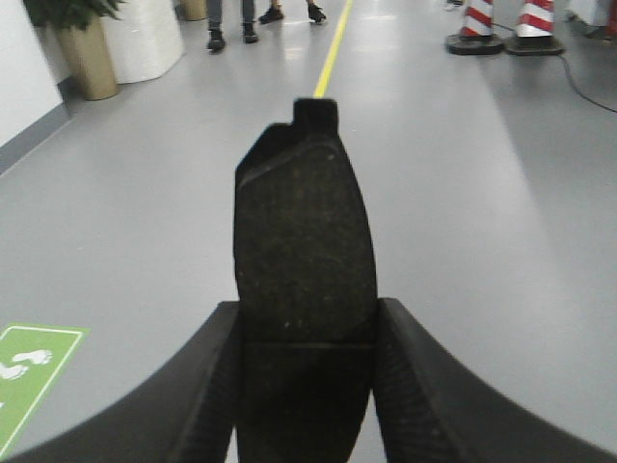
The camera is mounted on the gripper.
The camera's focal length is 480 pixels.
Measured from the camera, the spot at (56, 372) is 1.40m away.
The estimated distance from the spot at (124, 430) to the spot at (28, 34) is 3.11m.
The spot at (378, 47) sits 3.69m from the camera.
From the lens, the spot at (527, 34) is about 3.31m away.
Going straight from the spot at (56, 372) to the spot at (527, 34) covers 3.42m.
